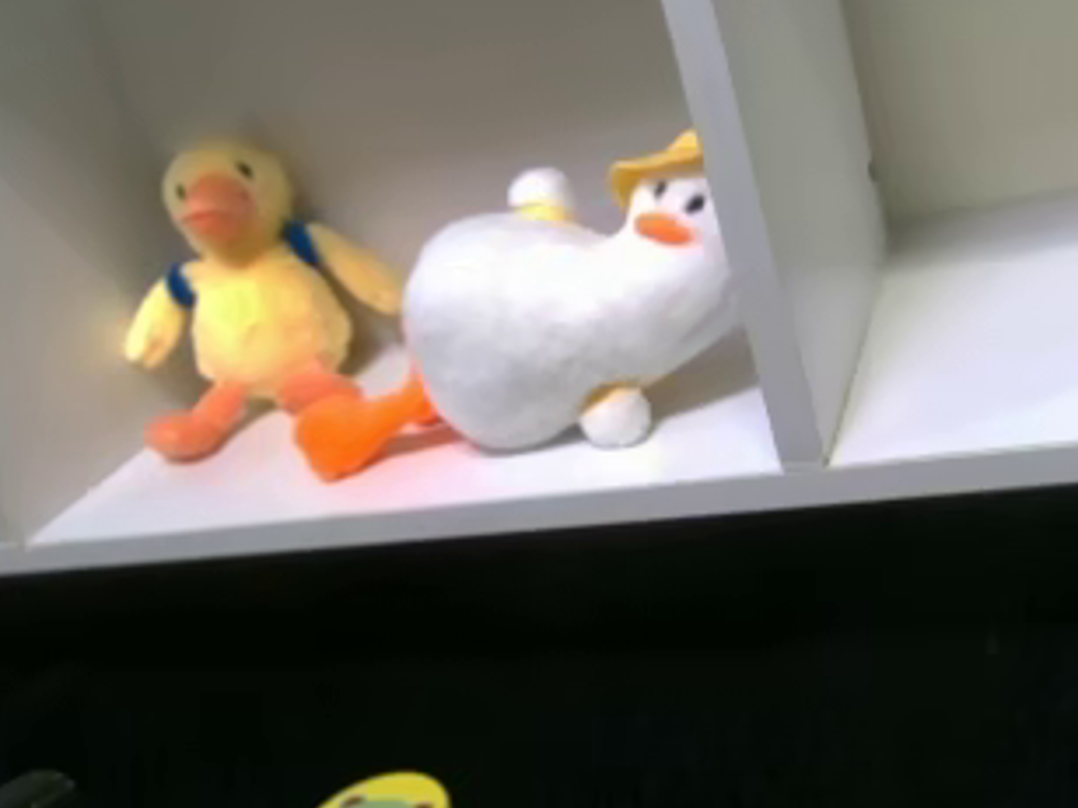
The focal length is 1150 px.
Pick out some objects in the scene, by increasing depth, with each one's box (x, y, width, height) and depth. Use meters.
1. white plush duck: [298, 133, 437, 346], 0.352 m
2. white shelf: [28, 339, 752, 228], 0.414 m
3. yellow plush duck: [126, 140, 276, 322], 0.468 m

